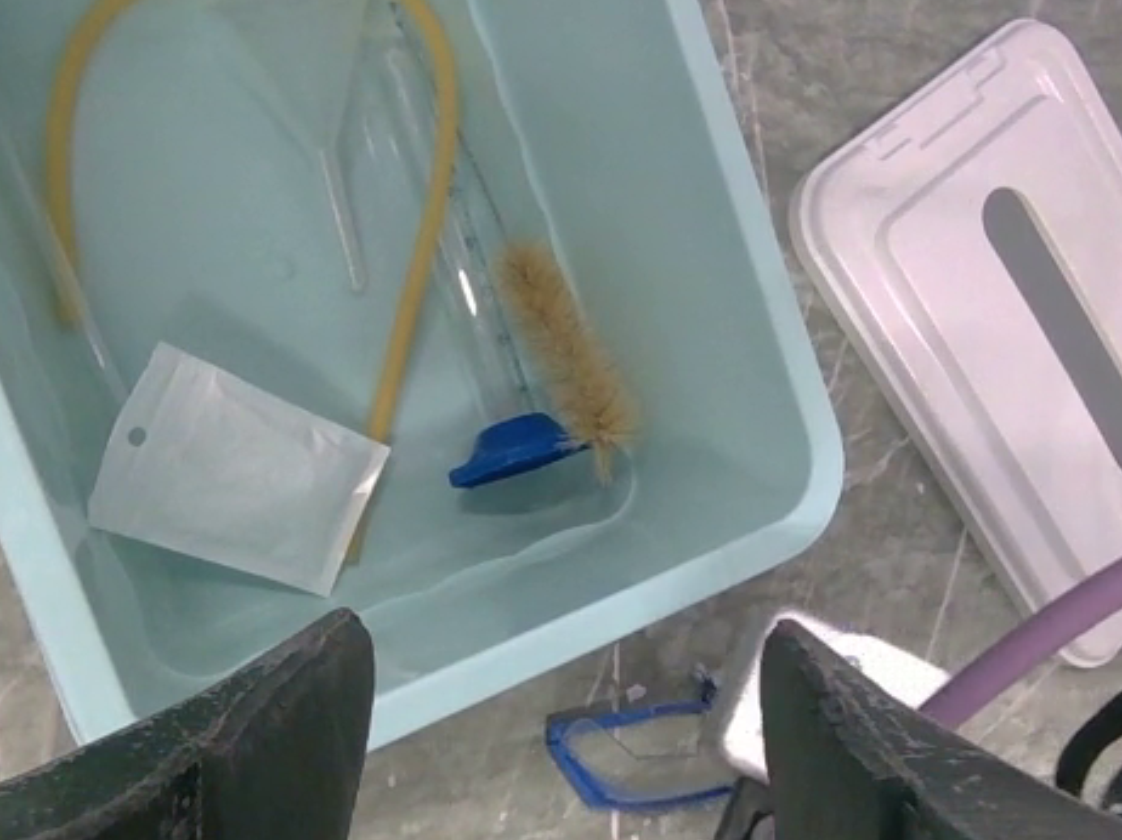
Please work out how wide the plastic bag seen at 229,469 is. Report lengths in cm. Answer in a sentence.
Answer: The width of the plastic bag seen at 229,469 is 5.9 centimeters.
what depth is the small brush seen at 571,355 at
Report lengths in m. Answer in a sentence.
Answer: The depth of the small brush seen at 571,355 is 0.370 meters.
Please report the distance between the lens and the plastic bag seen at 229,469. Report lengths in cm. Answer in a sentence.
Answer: Seen from the camera, the plastic bag seen at 229,469 lies at a depth of 33.9 centimeters.
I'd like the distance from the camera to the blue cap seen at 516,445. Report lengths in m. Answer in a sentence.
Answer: The camera sees the blue cap seen at 516,445 at a depth of 0.372 meters.
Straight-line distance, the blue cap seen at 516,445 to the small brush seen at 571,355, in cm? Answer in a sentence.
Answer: From the blue cap seen at 516,445 to the small brush seen at 571,355 it is 3.7 centimeters.
